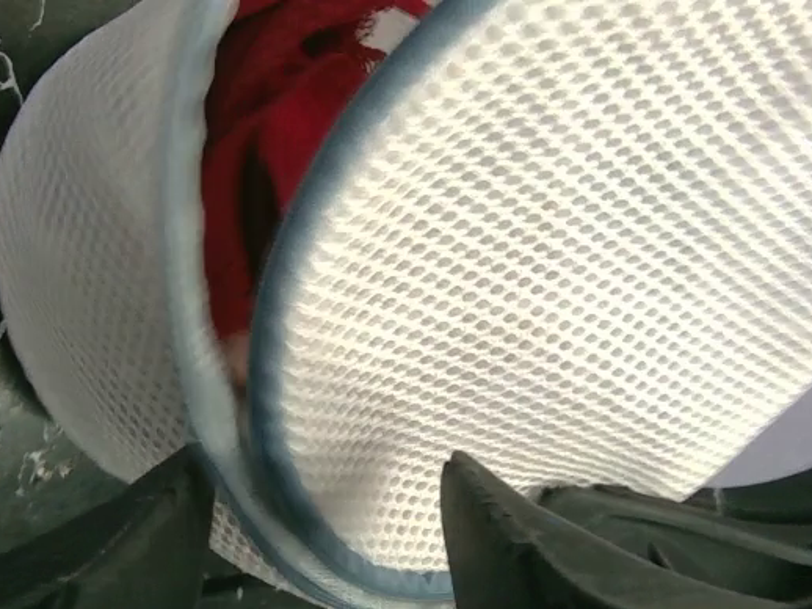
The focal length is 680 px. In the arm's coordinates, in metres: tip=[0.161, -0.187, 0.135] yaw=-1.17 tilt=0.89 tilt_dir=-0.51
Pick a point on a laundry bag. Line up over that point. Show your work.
Laundry bag: at (593, 226)
Spot straight below the gripper: (323, 463)
Error right in the picture ≈ 0.040 m
Error up in the picture ≈ 0.051 m
Picture right, in the arm's axes = (cos(yaw), sin(yaw)) = (cos(-1.17), sin(-1.17)) = (0.390, -0.921)
Picture up, in the arm's axes = (-sin(yaw), cos(yaw)) = (0.921, 0.390)
Move = error right · picture right + error up · picture up = 0.040 · (0.390, -0.921) + 0.051 · (0.921, 0.390) = (0.063, -0.017) m
New position = tip + move = (0.161, -0.187) + (0.063, -0.017) = (0.224, -0.204) m
Distance to move = √(0.063² + (-0.017)²) = 0.065 m
Already lined up (within 0.02 m)? 0.065 ≥ 0.02, so no
